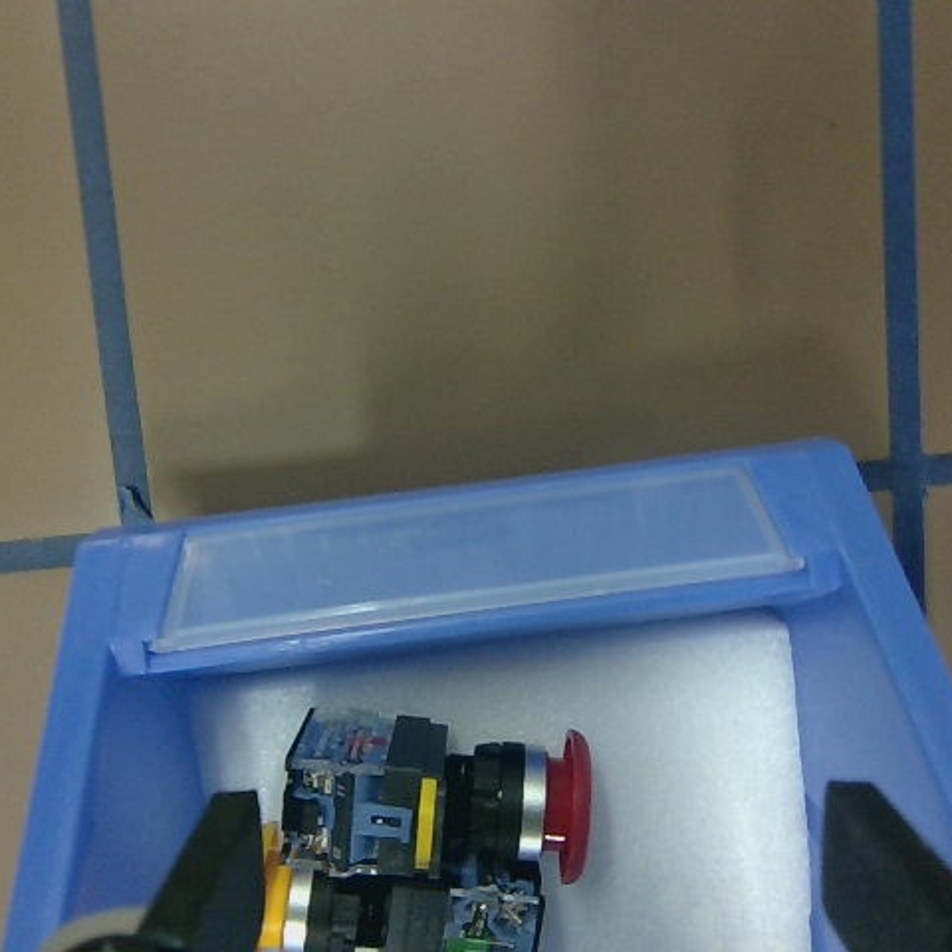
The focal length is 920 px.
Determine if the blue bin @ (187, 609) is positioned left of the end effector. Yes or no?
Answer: Yes
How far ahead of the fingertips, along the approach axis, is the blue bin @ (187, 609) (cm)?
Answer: 6
